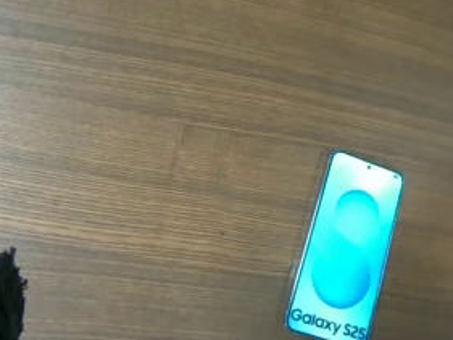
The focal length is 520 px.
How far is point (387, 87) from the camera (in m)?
0.473
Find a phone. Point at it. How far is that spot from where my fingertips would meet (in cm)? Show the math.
Where the fingertips would meet: at (271, 286), depth ≈ 9.5 cm
Phone: at (342, 266), depth ≈ 41.8 cm
Ahead = object depth - fingertip depth = 41.8 - 9.5 = 32.3 cm
Right of the fingertips ≈ 5.3 cm
Down from the fingertips ≈ 9.8 cm
Total distance = sqrt(ahead^2 + right^2 + down^2) = sqrt(32.3^2 + 5.3^2 + 9.8^2) = 34.2 cm
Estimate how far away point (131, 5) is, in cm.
41.5
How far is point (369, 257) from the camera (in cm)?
42.6
